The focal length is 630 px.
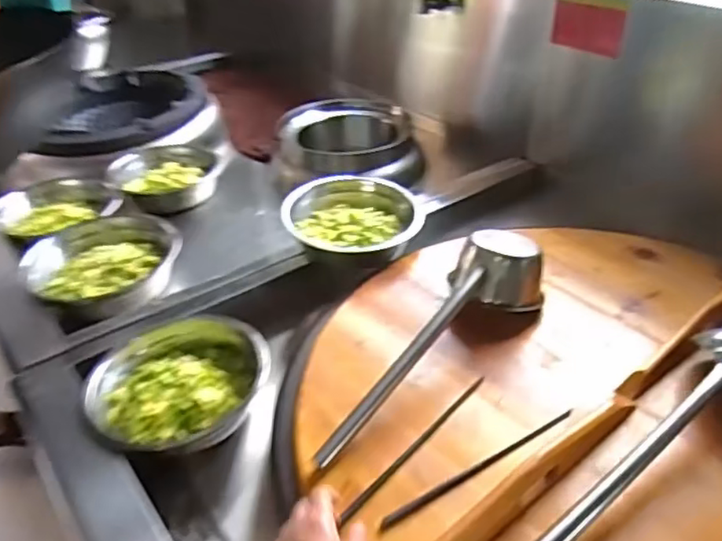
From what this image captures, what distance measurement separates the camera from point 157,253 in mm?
1095

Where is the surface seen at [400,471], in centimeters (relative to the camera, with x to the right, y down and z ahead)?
(4.3, 21.8, 68.0)

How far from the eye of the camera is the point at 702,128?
4.635 ft

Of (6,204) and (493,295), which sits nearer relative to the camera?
(493,295)

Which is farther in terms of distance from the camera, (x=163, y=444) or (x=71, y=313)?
(x=71, y=313)

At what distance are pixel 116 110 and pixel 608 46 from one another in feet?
4.151

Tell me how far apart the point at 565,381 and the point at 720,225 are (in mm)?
871

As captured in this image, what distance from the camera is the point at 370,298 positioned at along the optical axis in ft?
3.088

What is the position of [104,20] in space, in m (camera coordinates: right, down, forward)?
(-0.767, -0.749, 1.870)

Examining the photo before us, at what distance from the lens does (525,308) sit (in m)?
0.880

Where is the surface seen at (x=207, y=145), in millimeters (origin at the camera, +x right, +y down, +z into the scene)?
(-378, -309, 1540)

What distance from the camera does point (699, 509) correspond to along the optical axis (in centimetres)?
64.4

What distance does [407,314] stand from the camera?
35.23 inches

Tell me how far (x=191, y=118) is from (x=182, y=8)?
136.9cm

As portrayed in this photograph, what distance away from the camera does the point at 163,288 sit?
1.084 metres

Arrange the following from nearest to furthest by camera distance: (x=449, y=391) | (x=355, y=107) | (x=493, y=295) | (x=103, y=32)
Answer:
(x=449, y=391) < (x=493, y=295) < (x=355, y=107) < (x=103, y=32)

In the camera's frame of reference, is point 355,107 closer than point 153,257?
No

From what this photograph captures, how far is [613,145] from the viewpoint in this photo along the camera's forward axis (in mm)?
1571

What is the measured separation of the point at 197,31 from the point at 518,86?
4.667 ft

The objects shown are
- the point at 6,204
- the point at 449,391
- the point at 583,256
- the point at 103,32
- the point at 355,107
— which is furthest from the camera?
the point at 103,32

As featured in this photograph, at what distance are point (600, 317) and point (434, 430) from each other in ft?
1.036

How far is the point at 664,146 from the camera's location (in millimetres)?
1484

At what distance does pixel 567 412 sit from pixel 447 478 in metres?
0.175
